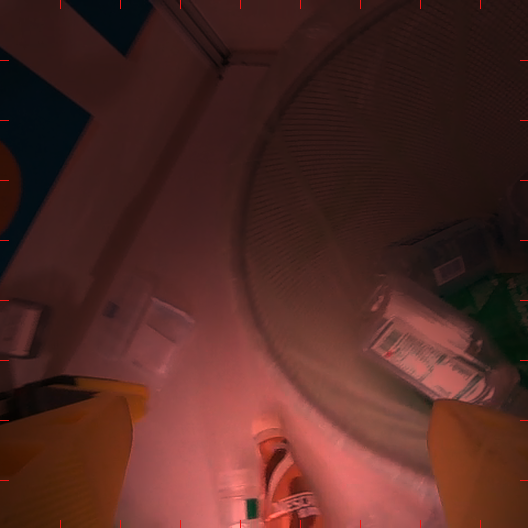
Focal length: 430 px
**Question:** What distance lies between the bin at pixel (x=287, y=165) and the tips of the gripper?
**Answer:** 20.2cm

